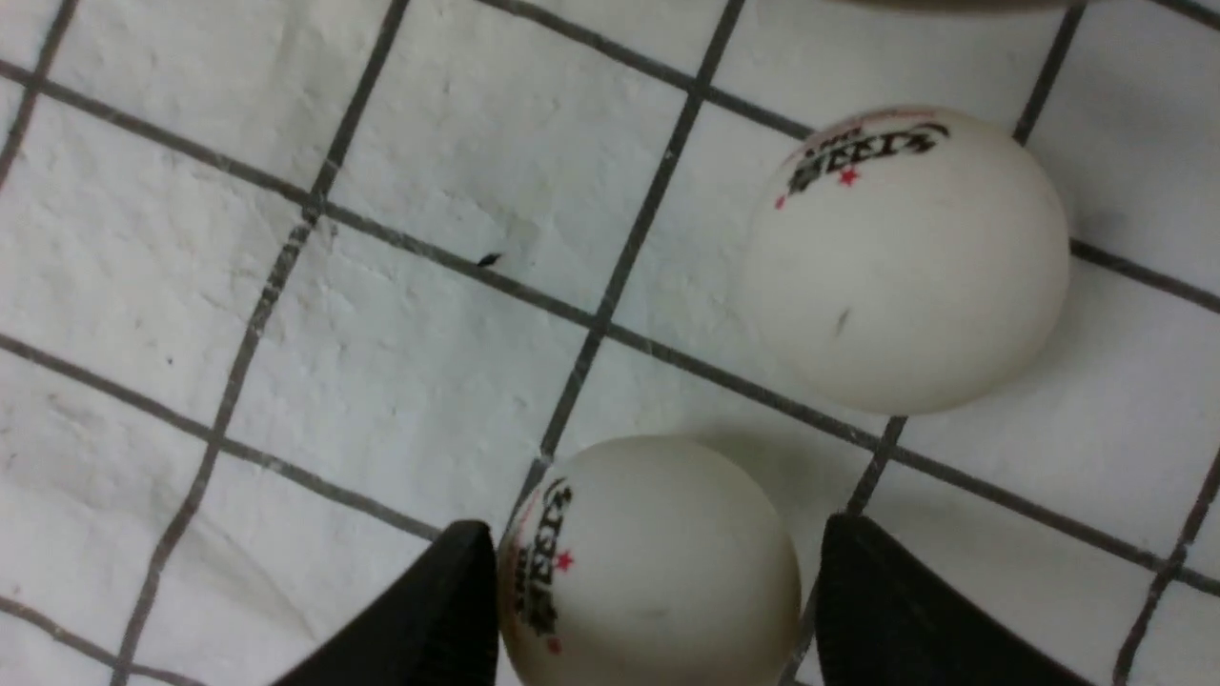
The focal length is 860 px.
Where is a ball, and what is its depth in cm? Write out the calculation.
Position in the image: (904, 270)
Edges: (752, 227), (1065, 294)
Apparent size = sqrt((1065 - 752)^2 + (294 - 227)^2) = 320 px
Real size: about 3.8 cm
Distance from the camera = focal length * real size / apparent size = 860 * 3.8 / 320 = 10.2 cm
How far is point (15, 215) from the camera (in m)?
0.134
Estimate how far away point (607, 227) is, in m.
0.134
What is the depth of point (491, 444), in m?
0.135
